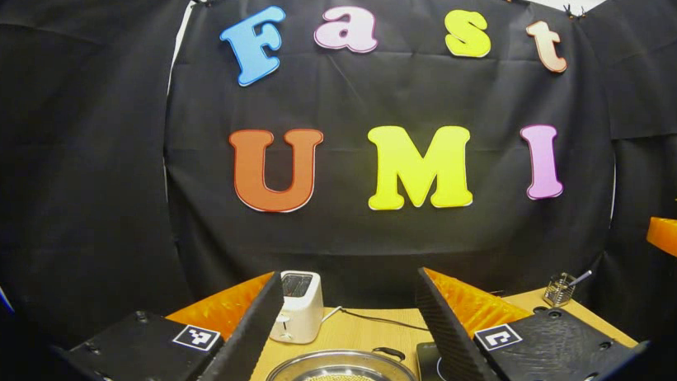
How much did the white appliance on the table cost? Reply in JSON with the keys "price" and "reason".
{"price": null, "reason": "The photo doesn't show what the white appliance cost."}
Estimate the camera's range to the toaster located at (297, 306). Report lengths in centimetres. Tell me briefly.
Maybe 53.8 centimeters.
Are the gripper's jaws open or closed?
Open
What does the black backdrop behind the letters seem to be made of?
Fabric
